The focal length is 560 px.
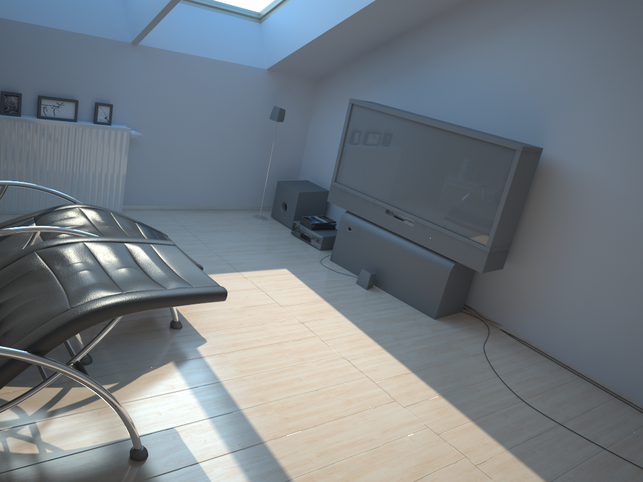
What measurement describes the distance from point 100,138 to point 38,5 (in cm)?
109

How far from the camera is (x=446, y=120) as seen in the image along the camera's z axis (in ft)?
15.7

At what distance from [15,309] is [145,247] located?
2.16ft

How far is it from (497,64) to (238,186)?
2874 mm

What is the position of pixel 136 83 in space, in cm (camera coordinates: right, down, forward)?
(-163, -139, 491)

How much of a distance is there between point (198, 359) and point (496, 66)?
3164 millimetres

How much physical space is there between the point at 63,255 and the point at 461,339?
2.83 meters

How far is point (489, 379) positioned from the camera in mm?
3615

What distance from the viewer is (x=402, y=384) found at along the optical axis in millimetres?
3327

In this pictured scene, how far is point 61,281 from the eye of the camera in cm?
225

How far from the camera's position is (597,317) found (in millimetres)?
3845

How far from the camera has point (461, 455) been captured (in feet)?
9.18

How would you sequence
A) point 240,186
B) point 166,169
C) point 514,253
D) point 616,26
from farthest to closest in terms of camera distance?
point 240,186 > point 166,169 > point 514,253 > point 616,26

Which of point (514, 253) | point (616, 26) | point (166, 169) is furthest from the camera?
point (166, 169)

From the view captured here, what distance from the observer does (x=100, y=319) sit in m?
2.03

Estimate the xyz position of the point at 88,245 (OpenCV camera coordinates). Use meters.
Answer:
(-1.05, 0.02, 2.52)

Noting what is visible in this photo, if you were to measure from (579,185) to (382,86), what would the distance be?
218 cm

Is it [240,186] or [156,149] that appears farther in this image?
[240,186]

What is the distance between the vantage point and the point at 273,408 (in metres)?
2.84

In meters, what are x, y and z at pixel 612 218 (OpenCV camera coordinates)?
(1.96, -0.15, 3.74)

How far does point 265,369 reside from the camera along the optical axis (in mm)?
3167

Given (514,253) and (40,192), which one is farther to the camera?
(40,192)

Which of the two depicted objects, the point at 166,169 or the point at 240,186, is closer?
the point at 166,169
